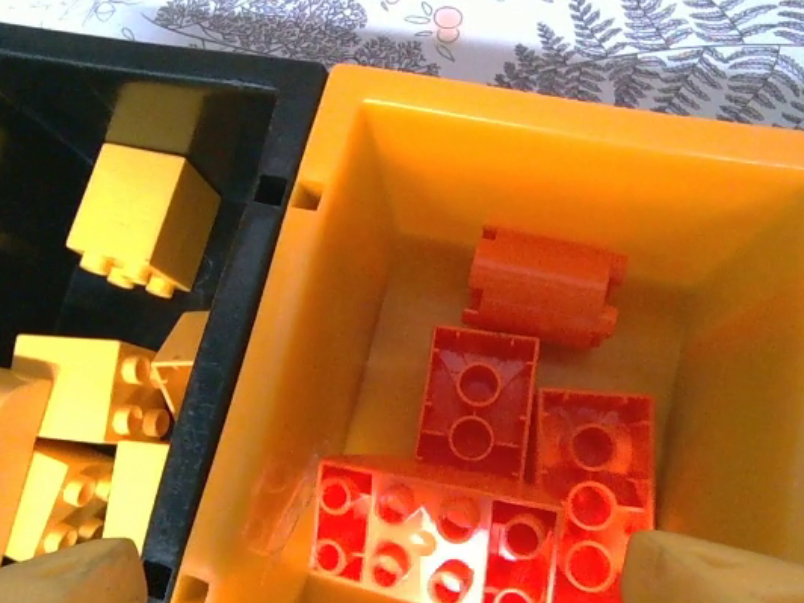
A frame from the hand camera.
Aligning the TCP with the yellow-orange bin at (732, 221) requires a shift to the right.
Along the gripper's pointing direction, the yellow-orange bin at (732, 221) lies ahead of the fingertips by 6.9 cm.
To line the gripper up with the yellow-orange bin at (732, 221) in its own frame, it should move 8.5 cm to the right and 3.8 cm up.
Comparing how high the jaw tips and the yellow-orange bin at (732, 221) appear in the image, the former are lower.
